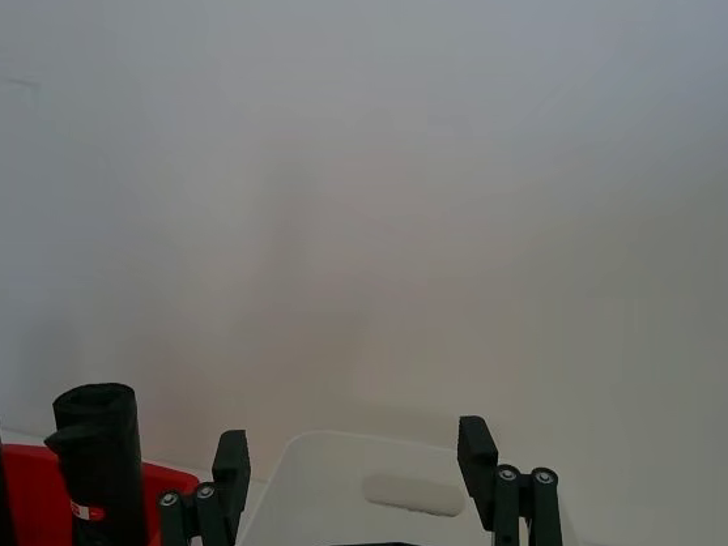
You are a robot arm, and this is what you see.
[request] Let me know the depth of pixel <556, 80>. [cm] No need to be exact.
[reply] 36
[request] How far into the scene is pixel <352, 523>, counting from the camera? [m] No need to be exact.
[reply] 0.40
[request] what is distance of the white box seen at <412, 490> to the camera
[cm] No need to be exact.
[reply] 39
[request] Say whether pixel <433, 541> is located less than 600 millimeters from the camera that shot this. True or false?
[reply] True.
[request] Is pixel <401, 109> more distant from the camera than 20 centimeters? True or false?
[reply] True.
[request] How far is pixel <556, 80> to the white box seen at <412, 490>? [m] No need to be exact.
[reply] 0.31
